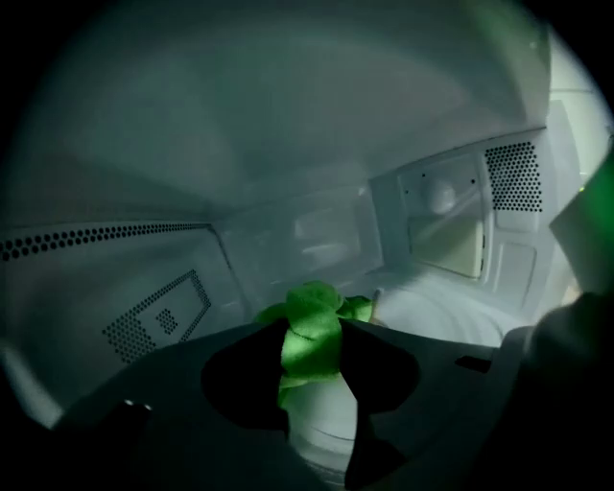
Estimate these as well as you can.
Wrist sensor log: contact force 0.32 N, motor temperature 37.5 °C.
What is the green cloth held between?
The dark gripper fingers

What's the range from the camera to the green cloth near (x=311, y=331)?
The green cloth near (x=311, y=331) sits 3.2 inches from the camera.

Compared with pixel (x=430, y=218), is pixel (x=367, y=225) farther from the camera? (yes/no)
yes

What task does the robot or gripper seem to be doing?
It seems to be wiping the inside of a microwave with a cloth.

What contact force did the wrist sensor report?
0.32 N

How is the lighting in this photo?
Dim, with dark edges

